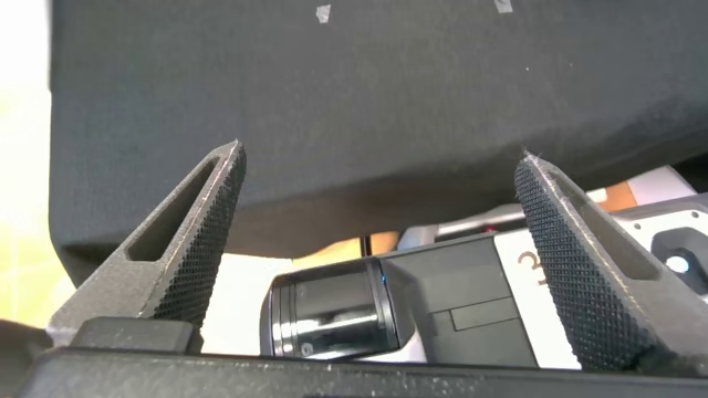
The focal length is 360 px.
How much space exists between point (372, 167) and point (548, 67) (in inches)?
10.03

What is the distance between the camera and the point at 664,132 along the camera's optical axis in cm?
40.5

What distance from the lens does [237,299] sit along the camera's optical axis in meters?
0.420

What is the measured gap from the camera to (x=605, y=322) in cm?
7.7

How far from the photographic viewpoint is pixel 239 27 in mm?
474

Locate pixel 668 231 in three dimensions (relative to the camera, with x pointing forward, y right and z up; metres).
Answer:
(0.351, 0.319, -0.034)

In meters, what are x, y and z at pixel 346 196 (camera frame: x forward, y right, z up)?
(0.392, 0.000, 0.001)

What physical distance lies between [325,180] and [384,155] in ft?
0.237

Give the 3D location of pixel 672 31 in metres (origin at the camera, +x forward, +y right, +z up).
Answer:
(0.446, 0.409, 0.209)

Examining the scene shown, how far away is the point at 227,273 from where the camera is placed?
0.429m

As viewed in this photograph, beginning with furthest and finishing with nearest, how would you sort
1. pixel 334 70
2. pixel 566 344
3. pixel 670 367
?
pixel 334 70, pixel 566 344, pixel 670 367

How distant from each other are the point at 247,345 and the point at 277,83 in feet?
1.030

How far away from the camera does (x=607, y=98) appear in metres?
0.419

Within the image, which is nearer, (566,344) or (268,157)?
(566,344)

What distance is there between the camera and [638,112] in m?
0.412

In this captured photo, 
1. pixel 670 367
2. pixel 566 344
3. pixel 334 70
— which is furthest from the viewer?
pixel 334 70

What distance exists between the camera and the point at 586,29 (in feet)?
1.482

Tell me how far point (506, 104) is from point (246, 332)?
15.94 inches

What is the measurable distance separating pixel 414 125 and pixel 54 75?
1.512 feet

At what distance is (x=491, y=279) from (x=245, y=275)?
0.905ft

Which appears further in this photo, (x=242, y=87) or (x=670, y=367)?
(x=242, y=87)

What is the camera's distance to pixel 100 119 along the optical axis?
1.415 feet

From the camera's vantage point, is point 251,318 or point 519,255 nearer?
point 519,255
